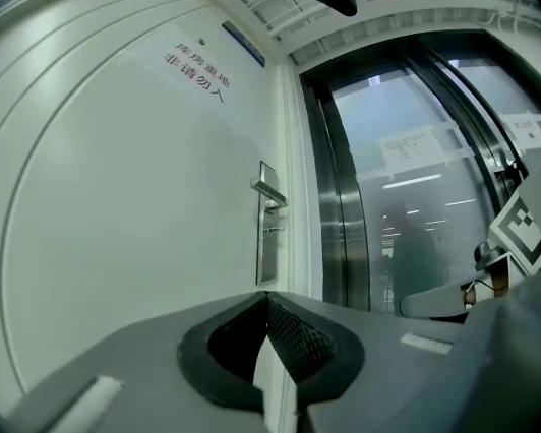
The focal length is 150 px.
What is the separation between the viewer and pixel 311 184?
63.4 centimetres

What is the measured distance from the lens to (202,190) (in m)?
0.258

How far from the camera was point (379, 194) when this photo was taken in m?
0.635

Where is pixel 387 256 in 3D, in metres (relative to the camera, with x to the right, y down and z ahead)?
(0.505, 0.171, 0.557)

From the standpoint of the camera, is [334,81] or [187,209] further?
[334,81]

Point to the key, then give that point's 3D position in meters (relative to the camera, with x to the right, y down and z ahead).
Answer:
(271, 230), at (0.001, 0.035, 0.391)

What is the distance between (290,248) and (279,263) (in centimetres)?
5.3

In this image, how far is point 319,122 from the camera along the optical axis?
2.627 feet

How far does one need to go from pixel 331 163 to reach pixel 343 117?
418mm

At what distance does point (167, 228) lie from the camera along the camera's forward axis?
199 mm

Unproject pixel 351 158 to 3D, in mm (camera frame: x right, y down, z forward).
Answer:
(438, -317, 750)

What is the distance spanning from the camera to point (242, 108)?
38.5 centimetres

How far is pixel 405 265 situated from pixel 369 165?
1.656 feet

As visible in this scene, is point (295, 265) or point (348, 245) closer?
point (295, 265)

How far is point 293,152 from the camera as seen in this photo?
51.7 centimetres

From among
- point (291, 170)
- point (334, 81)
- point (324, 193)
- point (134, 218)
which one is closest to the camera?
point (134, 218)

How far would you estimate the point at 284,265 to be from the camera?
39.8cm

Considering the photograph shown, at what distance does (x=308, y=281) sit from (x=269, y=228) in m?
0.201
